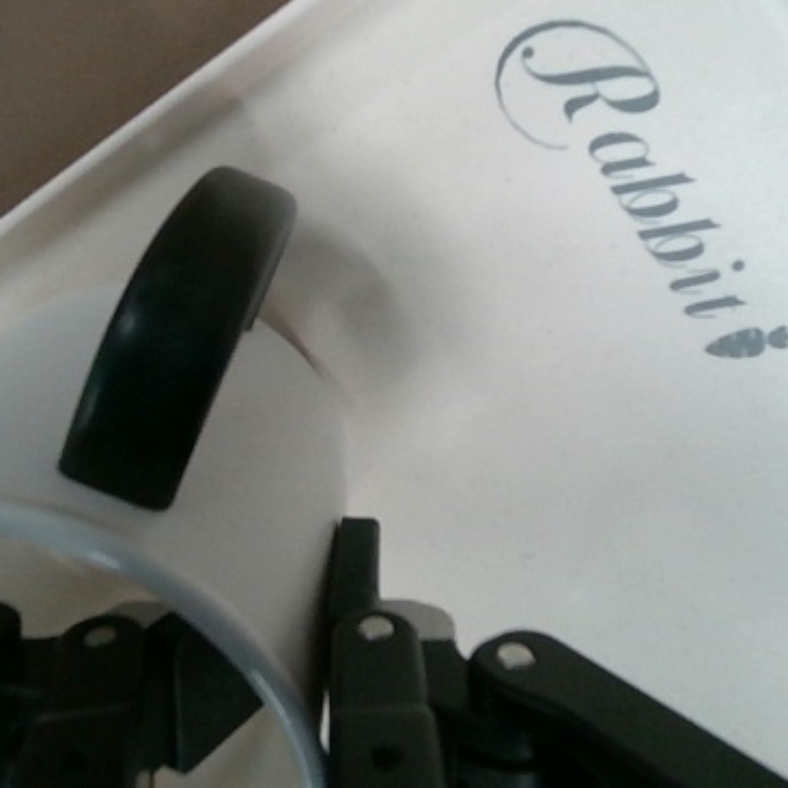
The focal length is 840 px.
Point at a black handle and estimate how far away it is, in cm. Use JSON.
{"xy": [197, 291], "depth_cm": 10.4}
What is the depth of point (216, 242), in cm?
10.9
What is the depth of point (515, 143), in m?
0.168
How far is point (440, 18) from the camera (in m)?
0.159
